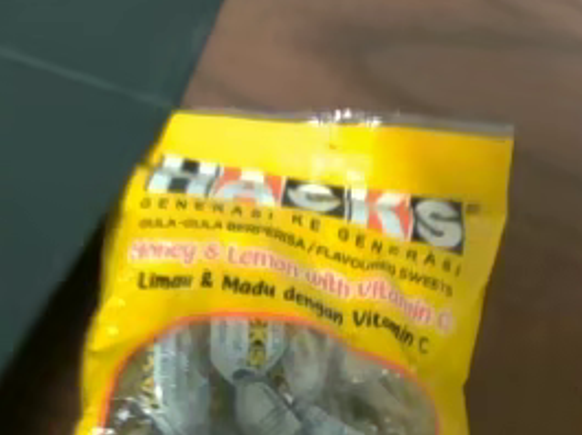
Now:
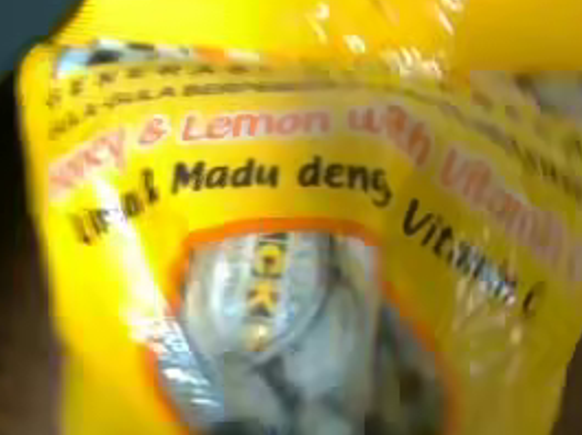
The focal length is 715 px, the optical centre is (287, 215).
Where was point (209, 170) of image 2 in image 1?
[241, 283]
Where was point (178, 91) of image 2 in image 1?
[221, 231]
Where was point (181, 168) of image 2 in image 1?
[224, 281]
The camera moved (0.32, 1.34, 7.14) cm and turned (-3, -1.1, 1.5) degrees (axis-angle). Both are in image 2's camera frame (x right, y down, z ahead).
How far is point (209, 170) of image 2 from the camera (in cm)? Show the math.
Match in image 1: (241, 283)
Lens distortion: small
With the camera's turn undone = (241, 283) rotated by (3, 1.1, -1.5) degrees = (256, 246)
Disparity in y = 246 - 170 = 76 px
Pixels from centre = 246 - 215 = 31 px
Depth = (focal length * move down - pixels from centre * move ahead) / disparity = (715 * 1.34 - 31 * 7.14) / 76 = (958.1 - 221.34) / 76 = 736.76 / 76 = 9.7 cm
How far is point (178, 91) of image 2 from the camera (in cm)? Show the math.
Match in image 1: (221, 231)
Lens distortion: small
With the camera's turn undone = (221, 231) rotated by (3, 1.1, -1.5) degrees = (235, 195)
Disparity in y = 195 - 91 = 104 px
Pixels from centre = 195 - 215 = -20 px
Depth = (focal length * move down - pixels from centre * move ahead) / disparity = (715 * 1.34 - (-20) * 7.14) / 104 = (958.1 - (-142.8)) / 104 = 1100.9 / 104 = 10.6 cm
